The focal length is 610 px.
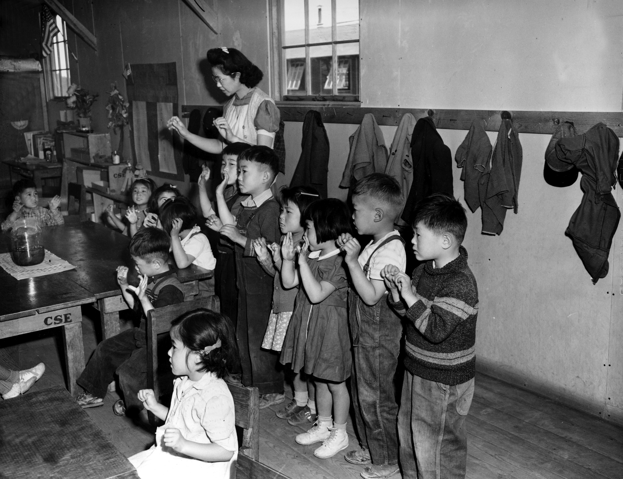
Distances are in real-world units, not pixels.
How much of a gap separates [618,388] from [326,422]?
56.1 inches

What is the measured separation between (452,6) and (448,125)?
0.64m

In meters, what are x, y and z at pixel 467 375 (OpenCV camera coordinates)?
(0.55, 0.47, 2.14)

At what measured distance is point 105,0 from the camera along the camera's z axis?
6.93 m

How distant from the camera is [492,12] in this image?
10.4ft

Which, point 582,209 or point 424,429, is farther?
point 582,209

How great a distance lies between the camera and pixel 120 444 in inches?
110

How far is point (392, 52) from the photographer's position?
3.69 meters

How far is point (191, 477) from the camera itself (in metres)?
1.83

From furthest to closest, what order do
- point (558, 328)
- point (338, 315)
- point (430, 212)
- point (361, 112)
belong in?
point (361, 112) → point (558, 328) → point (338, 315) → point (430, 212)

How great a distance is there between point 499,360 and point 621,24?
1.84 m

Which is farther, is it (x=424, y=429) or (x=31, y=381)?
(x=31, y=381)

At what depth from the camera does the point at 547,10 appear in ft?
9.66

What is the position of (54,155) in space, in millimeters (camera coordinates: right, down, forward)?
(-3257, -1064, 7750)

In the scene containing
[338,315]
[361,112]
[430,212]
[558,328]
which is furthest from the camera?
[361,112]

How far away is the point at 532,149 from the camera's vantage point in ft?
10.3

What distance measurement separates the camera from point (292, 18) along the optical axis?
4488mm

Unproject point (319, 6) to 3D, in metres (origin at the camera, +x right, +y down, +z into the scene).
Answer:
(0.06, -1.62, 4.27)

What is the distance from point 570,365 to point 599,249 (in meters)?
0.65

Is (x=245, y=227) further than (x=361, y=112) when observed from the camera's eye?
No

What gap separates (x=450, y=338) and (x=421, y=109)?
181 cm

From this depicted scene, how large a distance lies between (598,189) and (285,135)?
239 cm

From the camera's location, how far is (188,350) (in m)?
1.97
